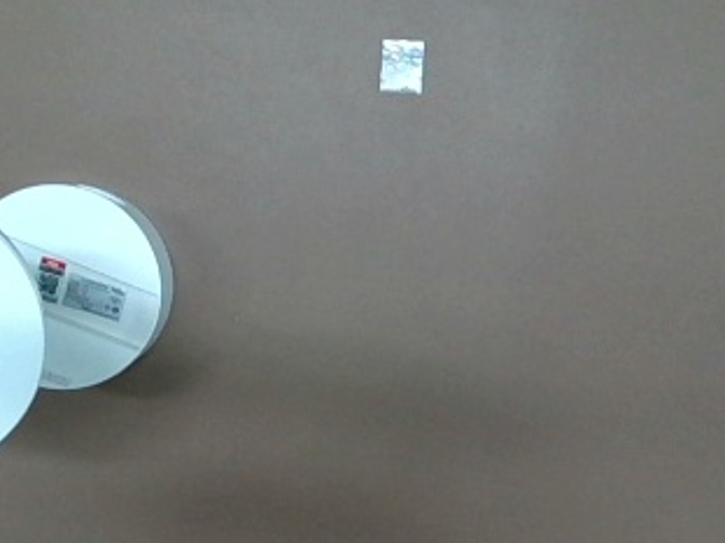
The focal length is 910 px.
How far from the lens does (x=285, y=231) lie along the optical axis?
53.8 cm

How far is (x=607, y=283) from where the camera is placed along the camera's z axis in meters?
0.548

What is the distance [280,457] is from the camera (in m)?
0.550

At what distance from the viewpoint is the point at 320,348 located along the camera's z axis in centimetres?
54.5

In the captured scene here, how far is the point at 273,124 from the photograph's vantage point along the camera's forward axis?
0.533m

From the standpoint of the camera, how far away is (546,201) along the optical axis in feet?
1.779

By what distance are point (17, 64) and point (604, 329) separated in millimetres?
380

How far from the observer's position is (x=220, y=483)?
0.551 m

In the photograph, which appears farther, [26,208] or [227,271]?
[227,271]

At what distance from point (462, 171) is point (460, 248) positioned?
0.148 feet

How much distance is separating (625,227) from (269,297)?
21.6cm

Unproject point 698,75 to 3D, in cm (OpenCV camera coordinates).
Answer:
(19.4, -11.3, 53.8)

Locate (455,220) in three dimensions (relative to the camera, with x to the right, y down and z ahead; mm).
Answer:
(55, -30, 542)

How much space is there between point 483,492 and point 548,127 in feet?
0.738

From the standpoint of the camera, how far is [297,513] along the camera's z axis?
55.4 centimetres

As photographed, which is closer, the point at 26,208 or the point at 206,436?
the point at 26,208

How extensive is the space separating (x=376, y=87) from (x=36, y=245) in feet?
0.702

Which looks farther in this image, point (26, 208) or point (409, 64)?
point (409, 64)

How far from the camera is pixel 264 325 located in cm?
54.3

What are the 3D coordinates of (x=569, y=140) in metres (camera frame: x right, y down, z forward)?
(0.121, -0.076, 0.539)

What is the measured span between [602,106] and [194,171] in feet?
0.790
